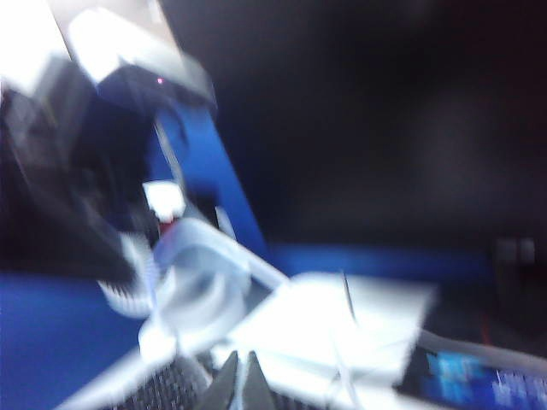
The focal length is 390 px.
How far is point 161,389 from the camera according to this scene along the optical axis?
51.6cm

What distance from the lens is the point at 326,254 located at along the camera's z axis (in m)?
0.668

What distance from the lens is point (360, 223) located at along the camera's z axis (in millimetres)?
427

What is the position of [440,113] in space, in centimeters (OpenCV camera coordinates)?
(13.1, -7.4, 31.7)

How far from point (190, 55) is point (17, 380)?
539 mm

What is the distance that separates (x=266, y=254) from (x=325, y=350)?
0.292 meters

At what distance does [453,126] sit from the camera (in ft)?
1.035

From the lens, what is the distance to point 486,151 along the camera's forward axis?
0.308 m

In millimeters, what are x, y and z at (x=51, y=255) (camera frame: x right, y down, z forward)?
(-94, 22, 162)

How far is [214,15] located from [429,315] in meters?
0.435

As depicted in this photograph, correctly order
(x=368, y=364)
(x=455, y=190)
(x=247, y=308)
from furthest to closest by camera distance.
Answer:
(x=247, y=308) > (x=368, y=364) > (x=455, y=190)

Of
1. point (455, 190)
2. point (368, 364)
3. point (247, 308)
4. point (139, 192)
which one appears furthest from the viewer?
point (247, 308)

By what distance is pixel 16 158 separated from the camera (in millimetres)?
164

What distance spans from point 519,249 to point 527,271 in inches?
2.59

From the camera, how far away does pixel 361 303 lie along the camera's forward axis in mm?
585

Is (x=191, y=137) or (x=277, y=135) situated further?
(x=191, y=137)

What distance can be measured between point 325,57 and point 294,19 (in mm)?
45

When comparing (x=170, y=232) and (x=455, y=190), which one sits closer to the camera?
(x=170, y=232)

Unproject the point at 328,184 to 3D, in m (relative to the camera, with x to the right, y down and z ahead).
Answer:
(0.056, -0.021, 0.429)

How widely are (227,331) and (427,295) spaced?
333 mm

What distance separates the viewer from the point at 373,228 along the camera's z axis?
16.50 inches

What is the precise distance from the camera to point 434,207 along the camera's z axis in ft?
1.182
